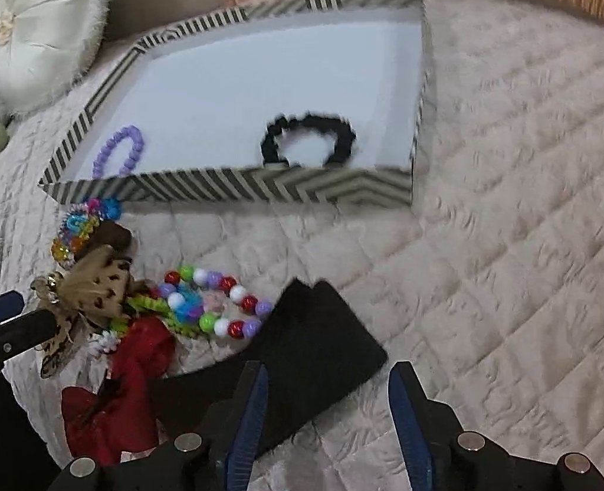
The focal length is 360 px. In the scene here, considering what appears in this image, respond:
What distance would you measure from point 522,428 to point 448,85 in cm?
23.1

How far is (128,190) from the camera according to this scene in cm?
24.4

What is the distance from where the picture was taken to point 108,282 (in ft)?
0.56

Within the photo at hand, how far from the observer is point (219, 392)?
14.5 centimetres

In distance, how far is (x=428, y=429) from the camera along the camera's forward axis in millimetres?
78

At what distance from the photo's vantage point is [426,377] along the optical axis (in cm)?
14.9

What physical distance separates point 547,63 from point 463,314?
23.7 cm

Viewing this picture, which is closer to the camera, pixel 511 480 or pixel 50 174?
pixel 511 480

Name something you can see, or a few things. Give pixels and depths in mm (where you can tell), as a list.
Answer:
- white round cushion [42,9]
- black bow [313,357]: 140 mm
- striped box [225,185]: 213 mm
- black scrunchie [310,139]: 239 mm
- red bow [124,393]: 153 mm
- leopard-print bow [89,298]: 170 mm

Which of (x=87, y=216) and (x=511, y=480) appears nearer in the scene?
(x=511, y=480)

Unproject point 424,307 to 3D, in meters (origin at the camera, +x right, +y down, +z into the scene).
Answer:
(0.059, 0.029, 0.166)

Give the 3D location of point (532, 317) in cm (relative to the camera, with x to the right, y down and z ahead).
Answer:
(11.1, 3.3, 14.8)

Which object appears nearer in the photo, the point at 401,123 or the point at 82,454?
the point at 82,454

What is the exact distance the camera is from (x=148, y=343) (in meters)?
0.17

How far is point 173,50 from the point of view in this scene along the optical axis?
0.38 m

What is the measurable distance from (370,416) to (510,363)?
70 mm

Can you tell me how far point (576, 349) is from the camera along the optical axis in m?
0.13

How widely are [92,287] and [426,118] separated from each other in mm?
228
